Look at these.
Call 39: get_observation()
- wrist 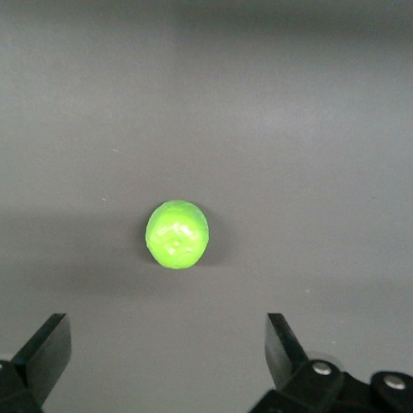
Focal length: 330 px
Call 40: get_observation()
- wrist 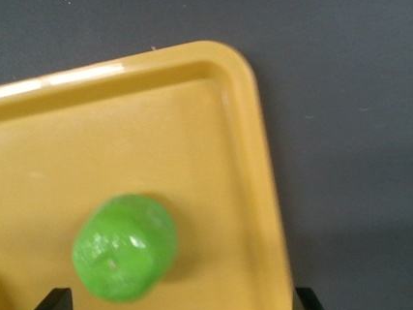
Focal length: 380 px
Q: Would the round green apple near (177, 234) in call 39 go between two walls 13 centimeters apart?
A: yep
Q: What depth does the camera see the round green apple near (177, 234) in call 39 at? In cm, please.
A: 34.8 centimeters
